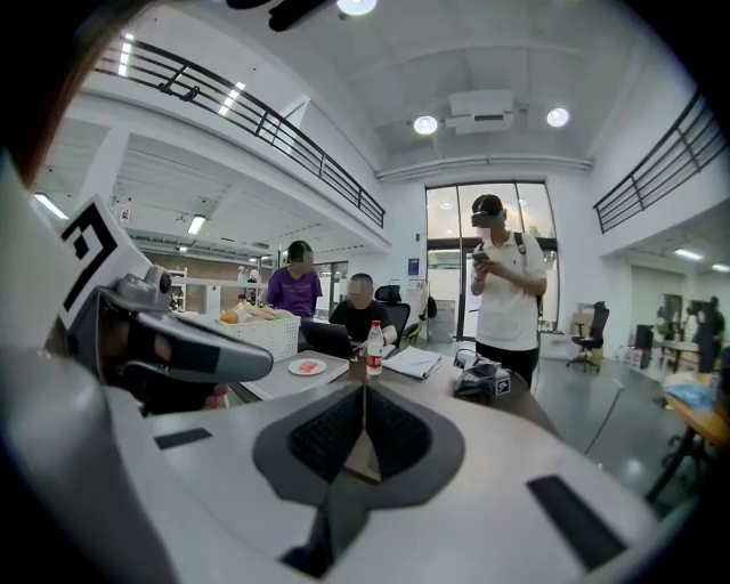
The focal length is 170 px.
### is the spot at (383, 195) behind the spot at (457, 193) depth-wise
Yes

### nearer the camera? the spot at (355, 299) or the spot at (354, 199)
The spot at (355, 299)

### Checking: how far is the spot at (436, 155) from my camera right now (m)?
About 3.72 metres

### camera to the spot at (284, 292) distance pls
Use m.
About 1.26 metres

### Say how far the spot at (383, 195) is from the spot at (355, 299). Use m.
About 4.60 metres

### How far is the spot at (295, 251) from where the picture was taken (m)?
About 1.17 metres

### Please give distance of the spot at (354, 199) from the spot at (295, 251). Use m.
About 2.97 metres

